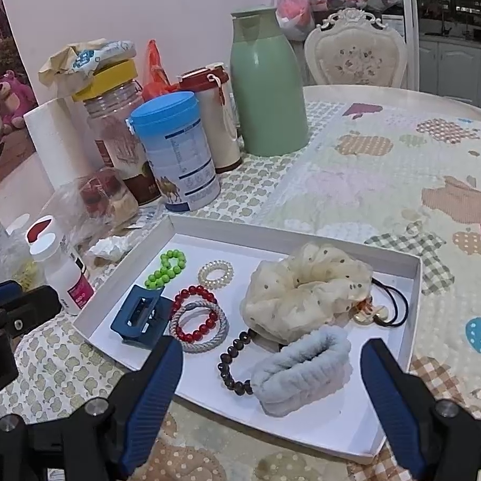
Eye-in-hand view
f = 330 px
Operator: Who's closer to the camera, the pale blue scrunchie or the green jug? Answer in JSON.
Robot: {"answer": "pale blue scrunchie"}
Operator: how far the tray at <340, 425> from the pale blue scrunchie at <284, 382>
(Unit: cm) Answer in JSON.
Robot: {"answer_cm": 6.4}
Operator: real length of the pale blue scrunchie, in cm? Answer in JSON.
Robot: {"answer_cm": 8.2}
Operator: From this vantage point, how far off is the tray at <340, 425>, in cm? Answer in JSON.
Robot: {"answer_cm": 23.5}
